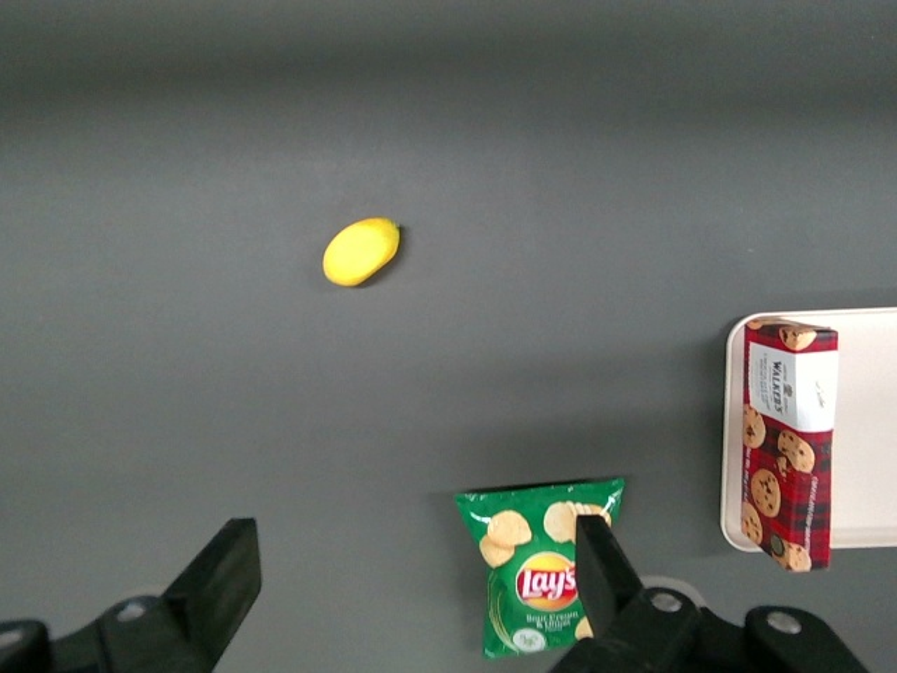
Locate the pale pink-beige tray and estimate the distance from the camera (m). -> (869,422), 0.576m
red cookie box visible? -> Yes.
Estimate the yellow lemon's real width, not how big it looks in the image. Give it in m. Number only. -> 0.050
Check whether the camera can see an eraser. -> No.
